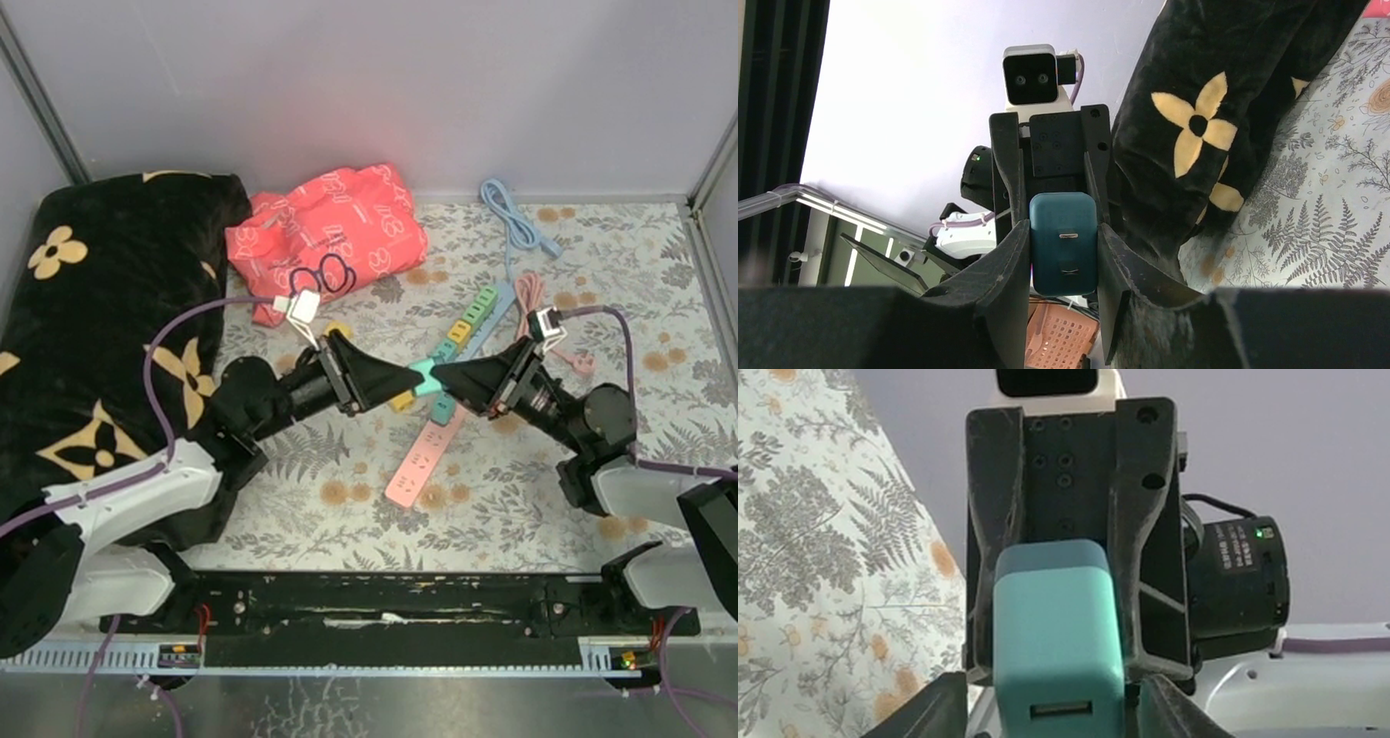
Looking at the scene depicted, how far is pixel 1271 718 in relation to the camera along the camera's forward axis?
384 millimetres

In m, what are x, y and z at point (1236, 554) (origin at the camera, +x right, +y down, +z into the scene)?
(0.080, 0.001, 0.313)

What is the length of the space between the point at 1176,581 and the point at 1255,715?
184 millimetres

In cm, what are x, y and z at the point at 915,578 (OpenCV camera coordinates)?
(-13.8, 2.5, 62.4)

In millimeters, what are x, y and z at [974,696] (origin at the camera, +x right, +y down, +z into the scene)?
(-85, 137, 634)

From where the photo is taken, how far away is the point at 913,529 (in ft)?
2.163

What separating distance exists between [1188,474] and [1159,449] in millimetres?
490

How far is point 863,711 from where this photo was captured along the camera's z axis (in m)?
0.480

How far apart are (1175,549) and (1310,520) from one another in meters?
0.526

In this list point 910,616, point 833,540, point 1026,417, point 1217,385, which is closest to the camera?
point 1026,417

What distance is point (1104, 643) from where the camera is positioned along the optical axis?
5.34 inches

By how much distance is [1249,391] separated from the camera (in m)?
0.677

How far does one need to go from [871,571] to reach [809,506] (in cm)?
7.6

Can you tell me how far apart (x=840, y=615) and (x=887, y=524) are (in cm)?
13.8

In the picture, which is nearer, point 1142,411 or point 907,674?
point 1142,411

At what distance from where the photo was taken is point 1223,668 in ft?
1.206

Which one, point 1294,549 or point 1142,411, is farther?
point 1294,549

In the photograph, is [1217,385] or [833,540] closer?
[833,540]

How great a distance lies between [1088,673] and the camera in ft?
0.431

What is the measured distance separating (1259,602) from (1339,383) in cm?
43.3

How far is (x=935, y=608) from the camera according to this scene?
2.087 ft

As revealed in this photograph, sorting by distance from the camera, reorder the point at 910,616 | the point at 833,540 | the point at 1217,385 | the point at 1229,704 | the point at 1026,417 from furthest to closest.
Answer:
the point at 1217,385, the point at 910,616, the point at 833,540, the point at 1229,704, the point at 1026,417

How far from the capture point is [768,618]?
0.430 metres
